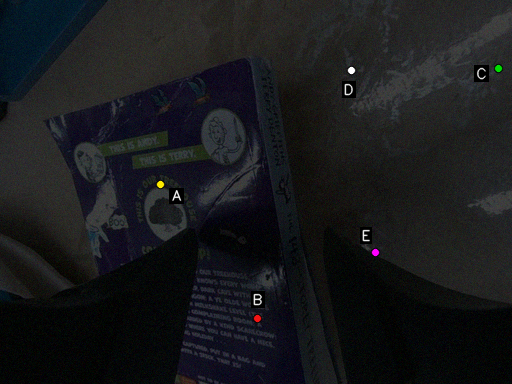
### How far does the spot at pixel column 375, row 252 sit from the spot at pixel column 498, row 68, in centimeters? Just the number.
10.4

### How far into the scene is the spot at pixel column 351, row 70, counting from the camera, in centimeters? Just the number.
16.0

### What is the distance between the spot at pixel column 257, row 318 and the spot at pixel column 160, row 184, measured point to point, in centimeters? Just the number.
8.0

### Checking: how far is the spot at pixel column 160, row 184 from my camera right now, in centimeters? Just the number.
15.5

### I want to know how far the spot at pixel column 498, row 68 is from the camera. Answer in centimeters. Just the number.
13.2

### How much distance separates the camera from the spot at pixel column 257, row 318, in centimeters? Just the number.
14.5

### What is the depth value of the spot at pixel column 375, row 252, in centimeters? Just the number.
17.8

